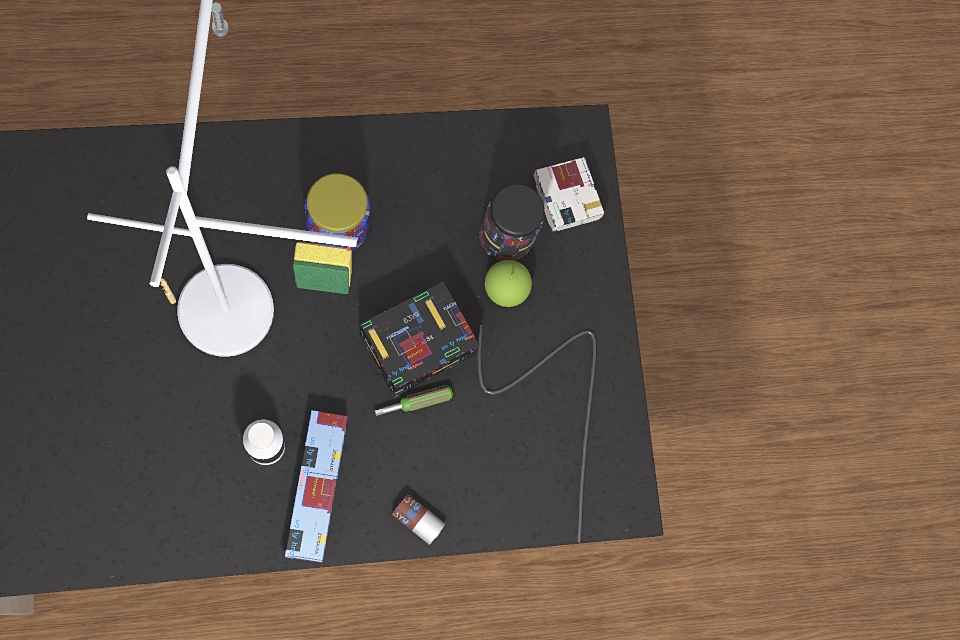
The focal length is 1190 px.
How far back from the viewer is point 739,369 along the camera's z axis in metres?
2.24

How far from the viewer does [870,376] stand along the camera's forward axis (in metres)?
2.27

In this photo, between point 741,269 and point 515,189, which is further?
point 741,269

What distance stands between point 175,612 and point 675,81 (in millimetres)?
1372

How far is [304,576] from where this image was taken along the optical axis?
206.5 centimetres

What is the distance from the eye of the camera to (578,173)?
5.320 ft

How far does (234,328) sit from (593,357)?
18.56 inches

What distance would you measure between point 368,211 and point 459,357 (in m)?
0.22

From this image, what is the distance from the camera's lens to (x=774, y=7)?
2434mm

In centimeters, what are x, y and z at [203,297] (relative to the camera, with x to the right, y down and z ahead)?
(-35.7, -2.9, 153.8)

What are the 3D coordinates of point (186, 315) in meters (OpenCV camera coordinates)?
(-0.377, -0.006, 1.530)

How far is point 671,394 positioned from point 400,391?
32.56 inches

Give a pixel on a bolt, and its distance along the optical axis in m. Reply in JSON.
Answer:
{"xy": [219, 21], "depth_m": 1.153}

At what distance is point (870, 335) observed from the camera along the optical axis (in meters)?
2.29

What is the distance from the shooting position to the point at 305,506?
4.811 feet

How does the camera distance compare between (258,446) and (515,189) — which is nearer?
(258,446)

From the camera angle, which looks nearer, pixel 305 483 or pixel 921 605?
pixel 305 483

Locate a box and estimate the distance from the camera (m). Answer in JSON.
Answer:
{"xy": [568, 194], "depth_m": 1.613}

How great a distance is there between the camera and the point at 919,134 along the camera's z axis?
94.55 inches
